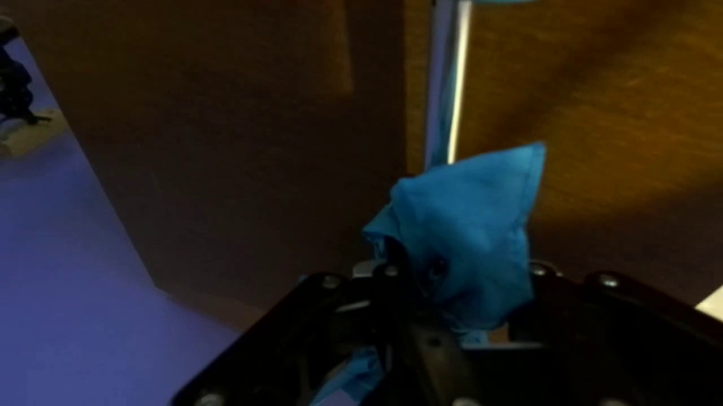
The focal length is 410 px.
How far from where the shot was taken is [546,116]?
0.140m

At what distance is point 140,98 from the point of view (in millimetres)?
227

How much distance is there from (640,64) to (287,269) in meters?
0.225

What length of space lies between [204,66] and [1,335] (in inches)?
15.56

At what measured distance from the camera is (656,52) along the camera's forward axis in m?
0.115

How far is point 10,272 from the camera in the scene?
17.61 inches

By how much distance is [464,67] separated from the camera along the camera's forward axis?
0.453 feet

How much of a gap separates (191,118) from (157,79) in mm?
24

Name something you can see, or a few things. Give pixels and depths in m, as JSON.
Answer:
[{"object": "blue umbrella", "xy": [469, 225], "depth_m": 0.126}, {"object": "shiny shaft", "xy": [458, 85], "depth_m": 0.140}]

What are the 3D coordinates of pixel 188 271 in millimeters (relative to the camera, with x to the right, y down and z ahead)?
(-150, 57, 355)

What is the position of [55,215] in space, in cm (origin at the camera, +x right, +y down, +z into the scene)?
(-37.3, 1.2, 50.2)

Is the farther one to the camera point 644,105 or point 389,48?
point 389,48

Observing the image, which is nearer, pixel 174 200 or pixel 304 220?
pixel 304 220

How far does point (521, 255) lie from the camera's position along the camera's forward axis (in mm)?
123

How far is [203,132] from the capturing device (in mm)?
223

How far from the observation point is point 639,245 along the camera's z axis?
6.25 inches

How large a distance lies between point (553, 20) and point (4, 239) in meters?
0.594

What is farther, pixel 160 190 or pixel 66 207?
pixel 66 207
